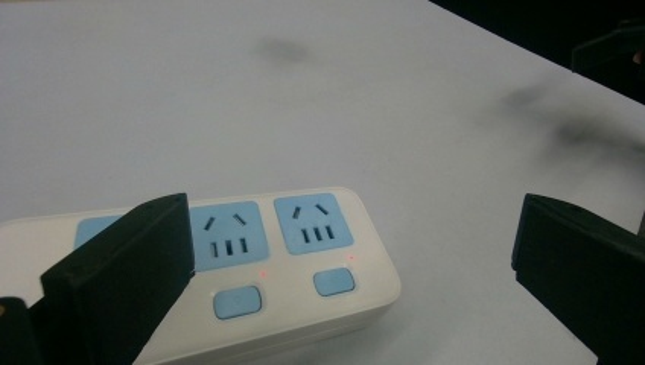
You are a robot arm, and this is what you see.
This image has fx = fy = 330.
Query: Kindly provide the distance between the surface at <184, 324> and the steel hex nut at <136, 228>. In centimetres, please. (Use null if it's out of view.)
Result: null
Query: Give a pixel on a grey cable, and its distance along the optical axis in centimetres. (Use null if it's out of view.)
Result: null
